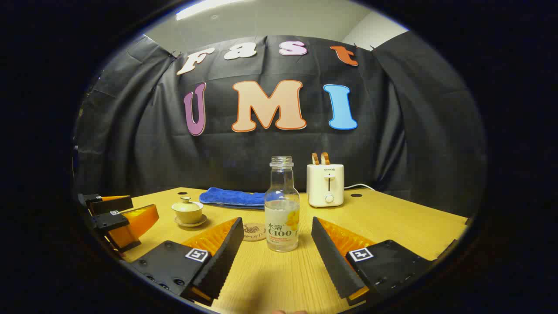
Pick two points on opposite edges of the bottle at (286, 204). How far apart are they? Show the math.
True size ≈ 6.6 cm
Opposite edges: (264, 204), (299, 204)
Size in pixels = 299 - 264 = 35 px
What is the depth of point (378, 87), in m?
0.683
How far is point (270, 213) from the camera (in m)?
0.246
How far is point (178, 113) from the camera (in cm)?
77.3
